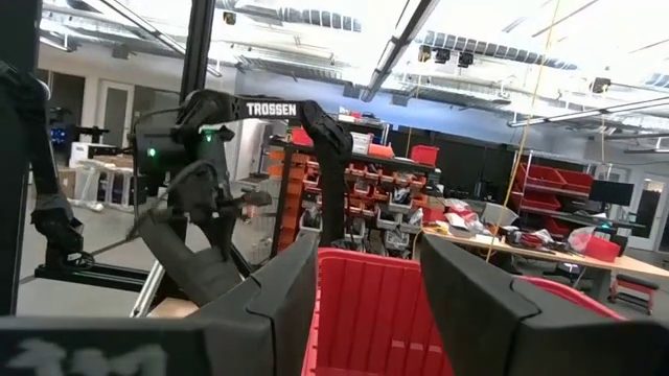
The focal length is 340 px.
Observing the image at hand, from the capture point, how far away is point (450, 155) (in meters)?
4.602

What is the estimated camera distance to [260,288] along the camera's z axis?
6.7 centimetres

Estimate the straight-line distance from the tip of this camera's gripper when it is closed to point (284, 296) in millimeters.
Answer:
49

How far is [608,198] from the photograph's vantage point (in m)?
3.773

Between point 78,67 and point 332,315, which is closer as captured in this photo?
point 332,315

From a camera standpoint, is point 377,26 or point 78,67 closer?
point 377,26

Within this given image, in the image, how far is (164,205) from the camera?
1.706ft

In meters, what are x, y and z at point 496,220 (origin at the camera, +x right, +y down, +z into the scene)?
(1.303, 0.261, 2.743)

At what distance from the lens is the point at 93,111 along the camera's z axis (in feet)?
15.579

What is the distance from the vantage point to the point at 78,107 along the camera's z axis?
4.702m

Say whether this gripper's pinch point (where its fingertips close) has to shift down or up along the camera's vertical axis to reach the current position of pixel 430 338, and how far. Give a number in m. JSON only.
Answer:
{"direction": "down", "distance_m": 0.232}

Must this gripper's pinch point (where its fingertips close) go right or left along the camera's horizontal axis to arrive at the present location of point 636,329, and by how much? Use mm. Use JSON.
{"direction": "right", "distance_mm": 23}

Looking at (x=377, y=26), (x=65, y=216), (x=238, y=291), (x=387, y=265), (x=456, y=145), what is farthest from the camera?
(x=456, y=145)

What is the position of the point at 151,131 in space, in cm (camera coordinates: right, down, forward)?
(-28.1, -8.8, 50.8)

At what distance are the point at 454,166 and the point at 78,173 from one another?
459.6 centimetres

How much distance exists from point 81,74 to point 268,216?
3.988 meters

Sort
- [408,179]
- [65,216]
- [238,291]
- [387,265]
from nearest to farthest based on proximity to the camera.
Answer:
[238,291] → [387,265] → [65,216] → [408,179]

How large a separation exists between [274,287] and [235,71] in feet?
17.576

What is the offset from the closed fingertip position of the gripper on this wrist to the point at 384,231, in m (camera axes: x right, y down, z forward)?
(0.310, 0.266, 2.162)

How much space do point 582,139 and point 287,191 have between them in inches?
181.82

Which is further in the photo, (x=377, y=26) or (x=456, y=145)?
(x=456, y=145)

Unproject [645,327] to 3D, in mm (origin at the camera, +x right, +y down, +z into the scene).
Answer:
(34, 15, 37)

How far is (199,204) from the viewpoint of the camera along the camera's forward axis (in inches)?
20.28

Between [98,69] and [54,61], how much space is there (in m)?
0.573

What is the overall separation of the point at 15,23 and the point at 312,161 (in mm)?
1580

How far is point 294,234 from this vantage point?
260.5 centimetres

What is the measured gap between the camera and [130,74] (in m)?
4.745
